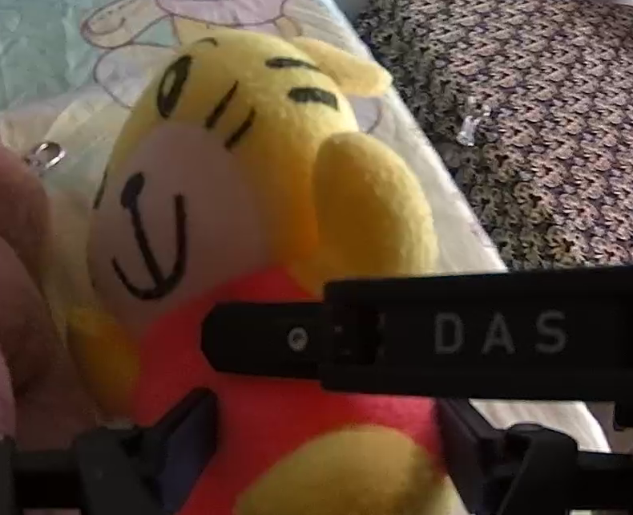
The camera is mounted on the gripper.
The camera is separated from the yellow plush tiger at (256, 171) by 0.139 meters.
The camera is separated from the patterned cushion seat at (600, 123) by 0.609 meters.
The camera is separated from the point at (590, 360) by 0.071 meters.
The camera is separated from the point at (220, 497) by 0.121 meters.
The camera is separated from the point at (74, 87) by 0.286 meters.
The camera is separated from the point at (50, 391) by 0.166 meters.
